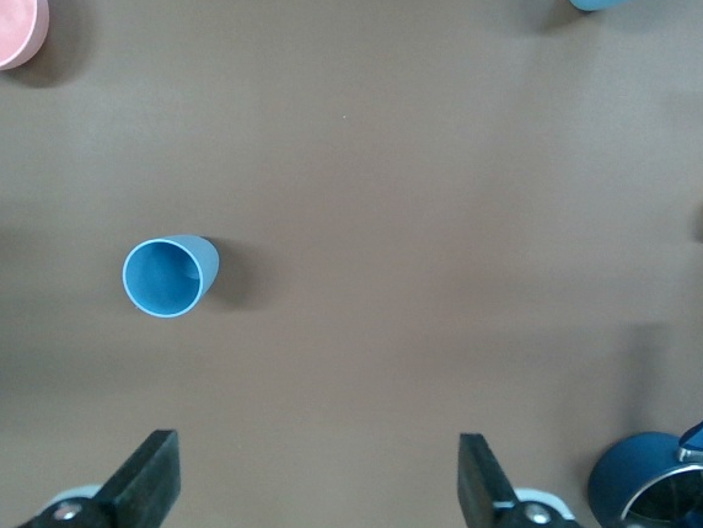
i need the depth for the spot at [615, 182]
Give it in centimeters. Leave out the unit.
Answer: 54.4
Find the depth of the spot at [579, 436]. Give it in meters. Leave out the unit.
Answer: 0.605
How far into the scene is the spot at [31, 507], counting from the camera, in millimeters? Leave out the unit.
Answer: 628
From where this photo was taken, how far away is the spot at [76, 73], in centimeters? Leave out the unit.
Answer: 52.6
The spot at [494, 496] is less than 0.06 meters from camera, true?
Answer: no
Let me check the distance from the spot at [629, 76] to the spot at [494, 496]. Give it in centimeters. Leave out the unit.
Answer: 55.9
